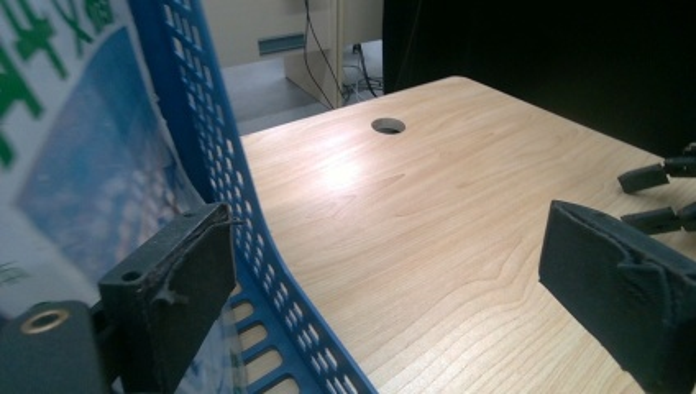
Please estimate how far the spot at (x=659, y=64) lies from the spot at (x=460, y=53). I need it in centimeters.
79.8 cm

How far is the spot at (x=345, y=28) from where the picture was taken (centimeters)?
166.4 cm

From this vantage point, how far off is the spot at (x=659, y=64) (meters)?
0.959 m

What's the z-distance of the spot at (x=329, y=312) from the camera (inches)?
11.0 in

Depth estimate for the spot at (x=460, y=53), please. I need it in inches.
63.8 in

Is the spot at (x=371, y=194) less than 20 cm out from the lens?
Nope

